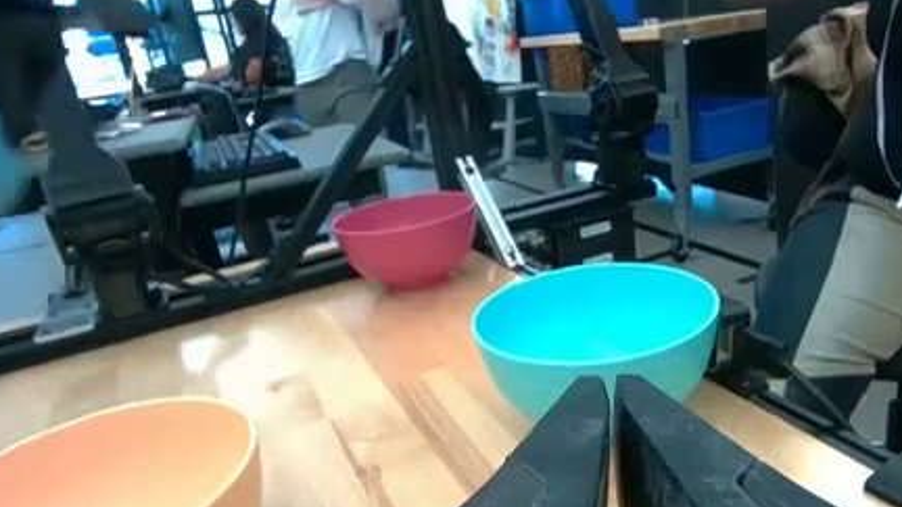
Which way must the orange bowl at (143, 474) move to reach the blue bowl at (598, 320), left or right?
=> right
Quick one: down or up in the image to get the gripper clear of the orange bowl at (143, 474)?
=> up
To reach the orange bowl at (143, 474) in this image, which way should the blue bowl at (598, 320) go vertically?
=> down
